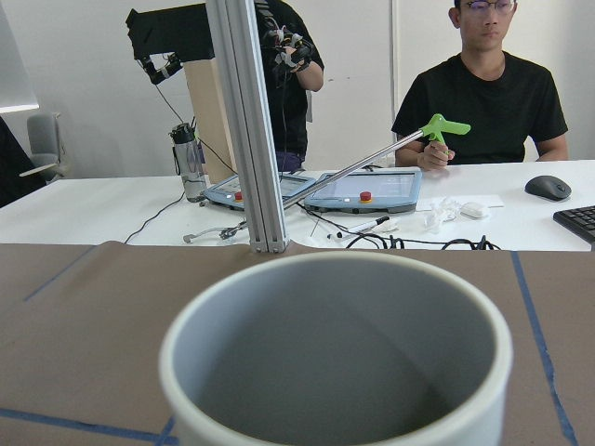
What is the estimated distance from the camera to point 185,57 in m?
1.292

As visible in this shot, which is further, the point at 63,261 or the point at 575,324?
the point at 63,261

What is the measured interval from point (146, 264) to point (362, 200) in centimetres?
54.7

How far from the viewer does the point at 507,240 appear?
0.898 meters

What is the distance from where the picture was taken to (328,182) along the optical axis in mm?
1097

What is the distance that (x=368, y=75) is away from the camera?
2.405m

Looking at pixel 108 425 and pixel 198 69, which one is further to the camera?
pixel 198 69

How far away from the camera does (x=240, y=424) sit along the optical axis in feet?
0.469

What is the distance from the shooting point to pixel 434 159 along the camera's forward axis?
1.234m

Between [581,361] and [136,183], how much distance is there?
146.9 cm

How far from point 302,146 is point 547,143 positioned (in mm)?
868

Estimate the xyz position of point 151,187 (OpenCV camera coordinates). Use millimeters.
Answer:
(-525, -122, 1528)

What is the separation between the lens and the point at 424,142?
4.624 feet

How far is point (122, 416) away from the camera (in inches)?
19.02

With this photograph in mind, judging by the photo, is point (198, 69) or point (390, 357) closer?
point (390, 357)

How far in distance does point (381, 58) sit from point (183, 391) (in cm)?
247.7

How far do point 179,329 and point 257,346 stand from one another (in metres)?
0.032

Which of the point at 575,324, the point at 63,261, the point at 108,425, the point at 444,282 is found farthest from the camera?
the point at 63,261

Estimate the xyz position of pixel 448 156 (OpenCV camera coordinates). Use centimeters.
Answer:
(42.5, -18.5, 122.1)

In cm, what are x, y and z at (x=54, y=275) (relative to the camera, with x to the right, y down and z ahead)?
(-46.0, 10.2, 80.8)

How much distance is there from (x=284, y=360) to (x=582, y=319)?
521 millimetres

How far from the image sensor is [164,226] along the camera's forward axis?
1203mm

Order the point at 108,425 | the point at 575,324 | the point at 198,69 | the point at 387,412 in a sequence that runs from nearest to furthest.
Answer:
the point at 387,412 < the point at 108,425 < the point at 575,324 < the point at 198,69
